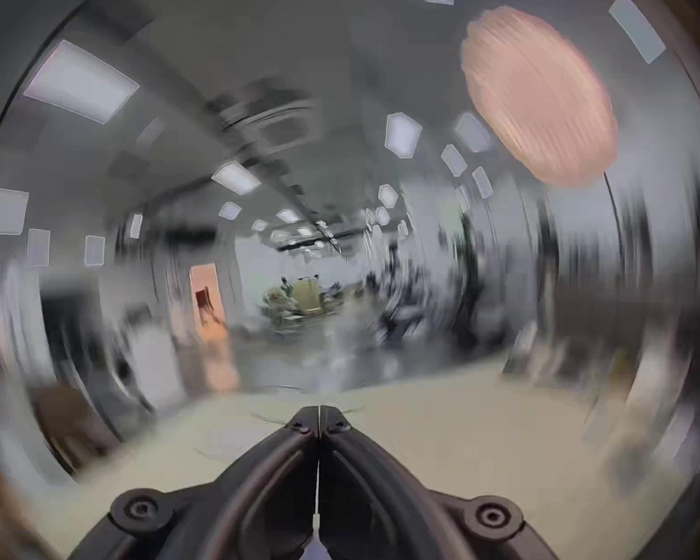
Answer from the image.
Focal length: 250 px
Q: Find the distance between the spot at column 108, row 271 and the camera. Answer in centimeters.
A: 488.5
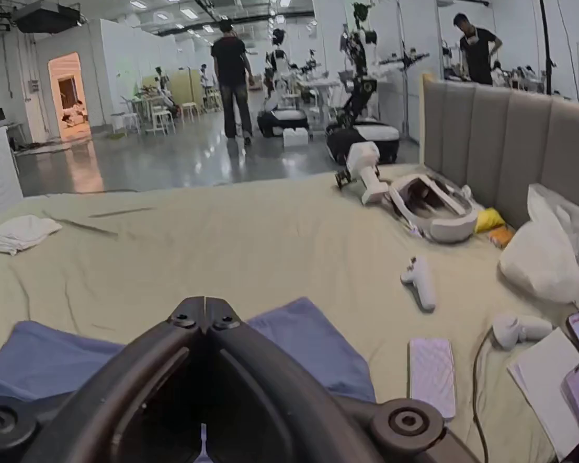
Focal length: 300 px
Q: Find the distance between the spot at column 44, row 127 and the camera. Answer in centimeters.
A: 545.3
